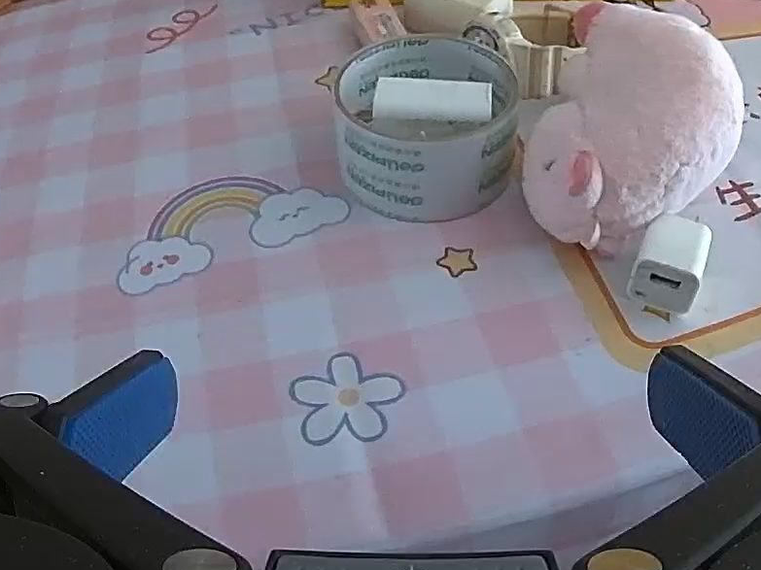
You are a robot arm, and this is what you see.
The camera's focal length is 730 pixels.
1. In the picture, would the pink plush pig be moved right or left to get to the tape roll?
left
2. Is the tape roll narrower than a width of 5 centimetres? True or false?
false
